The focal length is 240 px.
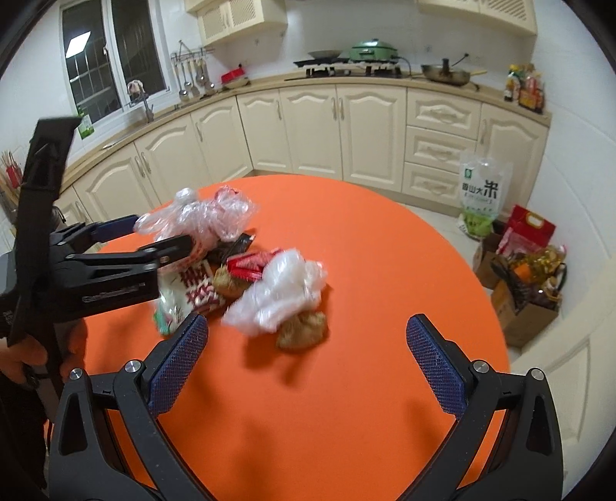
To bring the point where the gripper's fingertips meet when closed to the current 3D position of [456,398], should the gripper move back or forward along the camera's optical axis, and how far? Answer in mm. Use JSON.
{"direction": "back", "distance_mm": 72}

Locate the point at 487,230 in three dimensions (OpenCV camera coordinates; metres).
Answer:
(0.999, -0.092, 1.053)

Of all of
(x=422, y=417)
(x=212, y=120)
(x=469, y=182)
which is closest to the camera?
(x=422, y=417)

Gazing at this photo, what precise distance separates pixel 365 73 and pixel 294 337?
1571 mm

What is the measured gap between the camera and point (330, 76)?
119.8cm

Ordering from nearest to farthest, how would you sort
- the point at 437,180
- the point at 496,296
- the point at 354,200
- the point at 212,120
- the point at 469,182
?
1. the point at 354,200
2. the point at 496,296
3. the point at 469,182
4. the point at 437,180
5. the point at 212,120

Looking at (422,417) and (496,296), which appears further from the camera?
(496,296)

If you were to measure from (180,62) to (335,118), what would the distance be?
160.7 cm

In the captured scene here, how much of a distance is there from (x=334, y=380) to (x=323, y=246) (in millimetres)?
137

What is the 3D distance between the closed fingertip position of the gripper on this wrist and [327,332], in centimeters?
5.7

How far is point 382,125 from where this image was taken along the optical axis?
1.202 meters

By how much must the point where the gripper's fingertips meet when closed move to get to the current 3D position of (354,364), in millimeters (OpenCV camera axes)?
(32, 47, 24)

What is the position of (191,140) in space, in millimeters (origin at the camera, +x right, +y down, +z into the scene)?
(-792, -721, 1372)

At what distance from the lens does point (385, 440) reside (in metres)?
0.107

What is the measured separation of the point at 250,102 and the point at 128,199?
1110 mm

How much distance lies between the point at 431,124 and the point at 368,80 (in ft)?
1.377

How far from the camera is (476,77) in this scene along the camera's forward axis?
100.1 cm

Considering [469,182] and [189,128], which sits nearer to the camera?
[469,182]

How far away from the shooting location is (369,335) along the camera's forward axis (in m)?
0.168

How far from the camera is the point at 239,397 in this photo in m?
0.142

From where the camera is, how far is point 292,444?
0.114m

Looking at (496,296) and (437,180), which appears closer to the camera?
(496,296)

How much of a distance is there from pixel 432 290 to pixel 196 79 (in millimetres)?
2482

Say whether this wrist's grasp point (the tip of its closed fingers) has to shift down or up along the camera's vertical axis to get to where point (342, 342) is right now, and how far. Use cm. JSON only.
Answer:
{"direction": "down", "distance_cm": 3.5}

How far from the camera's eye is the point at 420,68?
3.608ft

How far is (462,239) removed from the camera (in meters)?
1.182

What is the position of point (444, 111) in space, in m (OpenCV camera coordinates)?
(0.712, -0.706, 0.949)
